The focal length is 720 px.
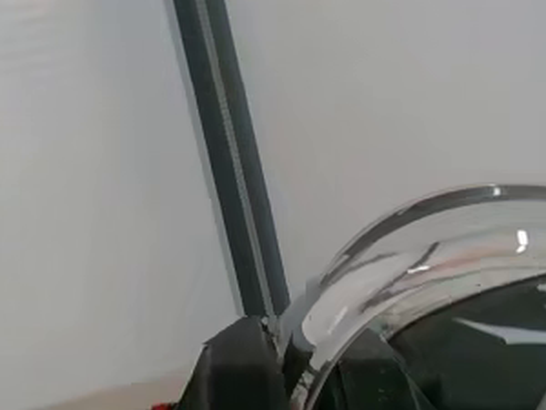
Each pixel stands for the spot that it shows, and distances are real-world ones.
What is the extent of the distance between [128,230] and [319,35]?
31.4 centimetres

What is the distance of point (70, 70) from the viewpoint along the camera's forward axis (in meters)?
0.814

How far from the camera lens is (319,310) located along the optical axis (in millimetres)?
80

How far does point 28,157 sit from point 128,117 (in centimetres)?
12.3

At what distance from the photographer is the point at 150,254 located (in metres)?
0.847

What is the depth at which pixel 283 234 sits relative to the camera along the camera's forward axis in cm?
86.0

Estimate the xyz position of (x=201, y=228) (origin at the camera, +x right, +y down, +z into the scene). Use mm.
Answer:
(-87, 29, 861)

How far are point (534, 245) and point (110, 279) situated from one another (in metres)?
0.793

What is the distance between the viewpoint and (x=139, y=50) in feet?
2.731

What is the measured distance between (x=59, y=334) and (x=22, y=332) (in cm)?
4.2

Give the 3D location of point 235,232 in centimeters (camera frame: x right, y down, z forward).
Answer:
(-4.6, 3.4, 85.9)

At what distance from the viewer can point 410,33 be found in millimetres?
860

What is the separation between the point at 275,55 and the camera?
84.3 centimetres

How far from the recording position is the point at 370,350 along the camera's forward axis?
0.079m

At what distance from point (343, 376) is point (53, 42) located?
801mm

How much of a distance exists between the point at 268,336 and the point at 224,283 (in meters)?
0.795

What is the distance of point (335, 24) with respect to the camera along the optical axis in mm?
849

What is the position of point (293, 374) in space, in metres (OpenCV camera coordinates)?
(0.002, 0.018, 0.076)
